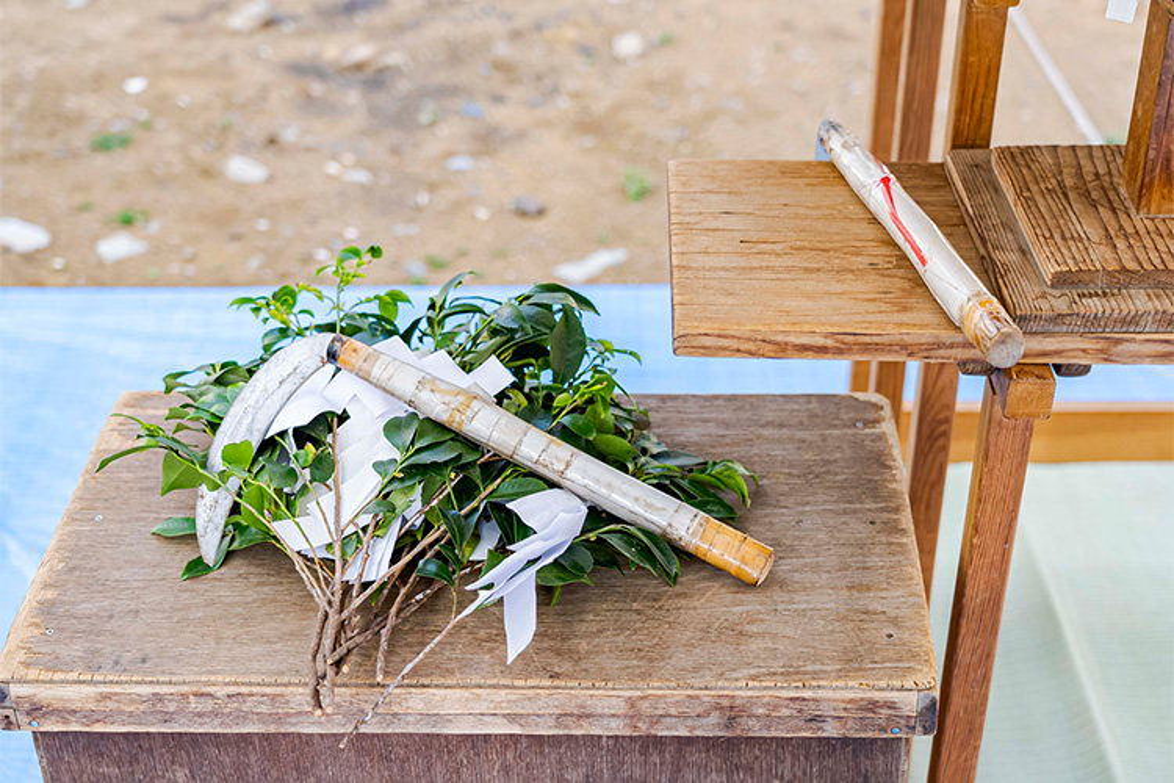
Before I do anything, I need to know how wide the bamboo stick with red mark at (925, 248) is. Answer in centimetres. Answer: 2.8 cm
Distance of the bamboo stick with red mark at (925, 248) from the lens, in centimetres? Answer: 130.7 cm
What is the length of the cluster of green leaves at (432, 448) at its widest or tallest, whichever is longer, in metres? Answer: 0.497 m
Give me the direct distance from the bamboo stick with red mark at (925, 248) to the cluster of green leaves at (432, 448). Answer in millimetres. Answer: 405 mm
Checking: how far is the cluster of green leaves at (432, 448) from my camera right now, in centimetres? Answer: 142.6 cm
